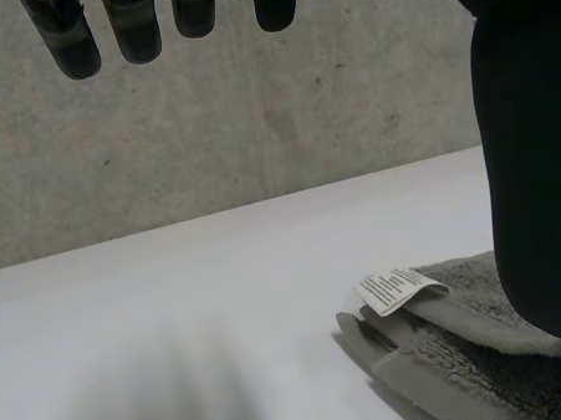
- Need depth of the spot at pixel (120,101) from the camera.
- around 62.6 cm
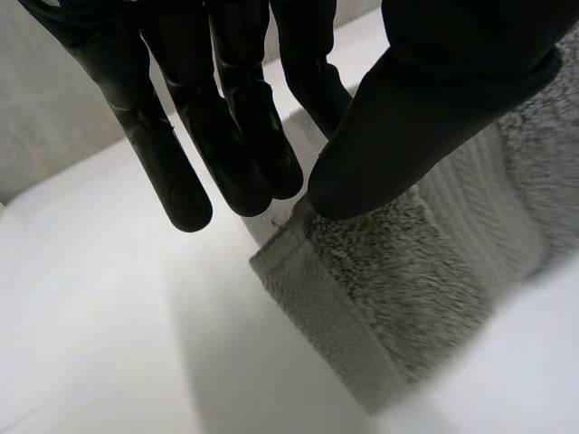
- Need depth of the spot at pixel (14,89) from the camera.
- around 57.4 cm
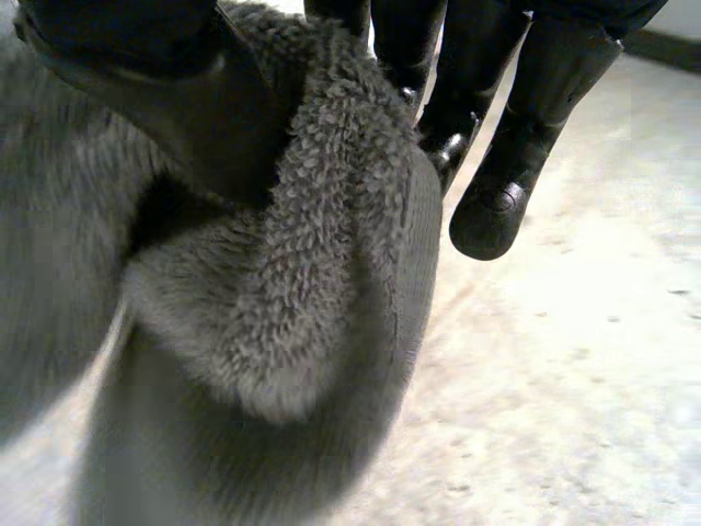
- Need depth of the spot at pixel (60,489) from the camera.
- around 63.6 cm
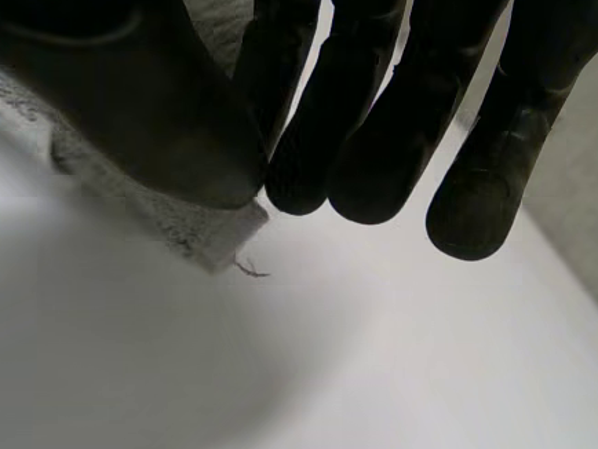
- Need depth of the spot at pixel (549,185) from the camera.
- around 62.4 cm
